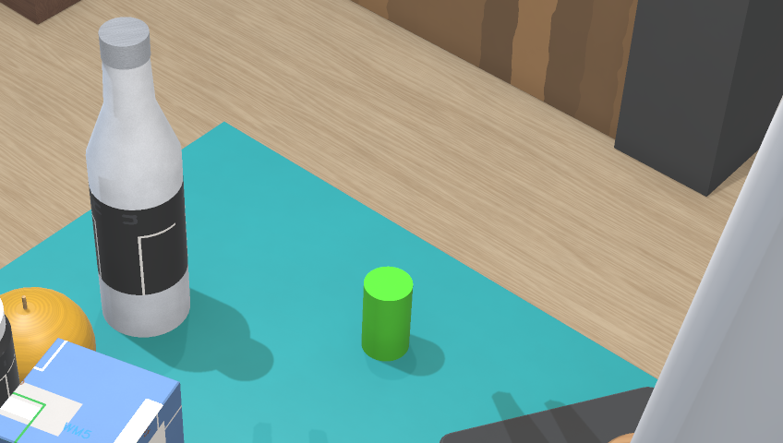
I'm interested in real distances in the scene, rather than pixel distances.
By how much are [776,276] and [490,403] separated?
690mm

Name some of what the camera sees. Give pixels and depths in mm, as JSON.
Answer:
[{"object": "bottle", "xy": [137, 192], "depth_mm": 1065}]

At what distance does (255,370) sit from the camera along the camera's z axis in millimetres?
1133

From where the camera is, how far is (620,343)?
2.182 metres

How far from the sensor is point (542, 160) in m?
2.445

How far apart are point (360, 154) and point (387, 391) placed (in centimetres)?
133.2

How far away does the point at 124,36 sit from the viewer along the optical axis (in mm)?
1015

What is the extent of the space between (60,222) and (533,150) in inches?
26.57

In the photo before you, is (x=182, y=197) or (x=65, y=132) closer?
(x=182, y=197)

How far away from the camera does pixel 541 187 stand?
2.401 m

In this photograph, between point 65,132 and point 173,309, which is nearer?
point 173,309

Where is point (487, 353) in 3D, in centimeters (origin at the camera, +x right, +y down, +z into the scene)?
(6.4, 8.9, 115.2)

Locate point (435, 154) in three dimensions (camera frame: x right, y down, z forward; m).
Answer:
(0.063, -0.096, 2.445)

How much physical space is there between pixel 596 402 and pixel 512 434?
6.3cm

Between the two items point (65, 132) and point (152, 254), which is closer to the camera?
point (152, 254)

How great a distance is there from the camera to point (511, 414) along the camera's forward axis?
1.113 m

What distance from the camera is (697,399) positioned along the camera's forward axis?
1.622 ft

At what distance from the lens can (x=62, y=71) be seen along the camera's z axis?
2554 millimetres
